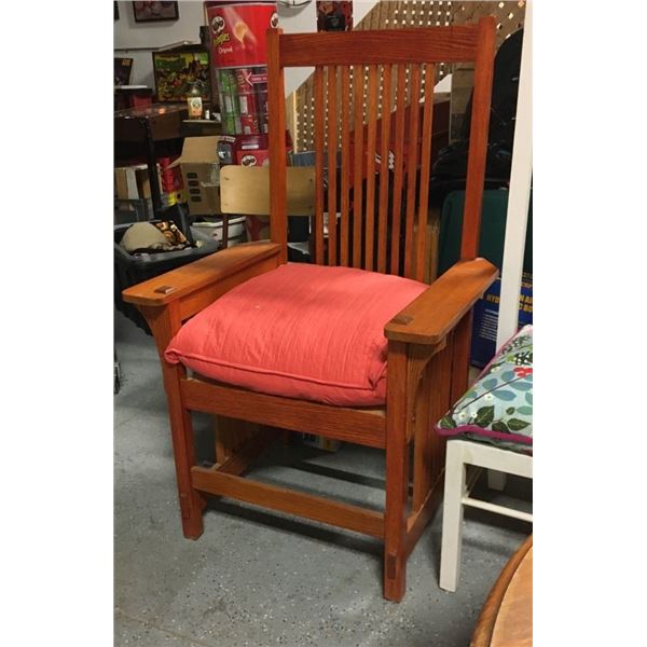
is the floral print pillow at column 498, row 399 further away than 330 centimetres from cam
no

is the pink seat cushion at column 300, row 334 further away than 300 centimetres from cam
no

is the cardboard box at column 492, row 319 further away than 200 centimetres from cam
yes

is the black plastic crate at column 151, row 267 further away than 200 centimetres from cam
yes

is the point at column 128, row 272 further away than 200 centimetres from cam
yes

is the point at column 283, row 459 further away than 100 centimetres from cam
yes

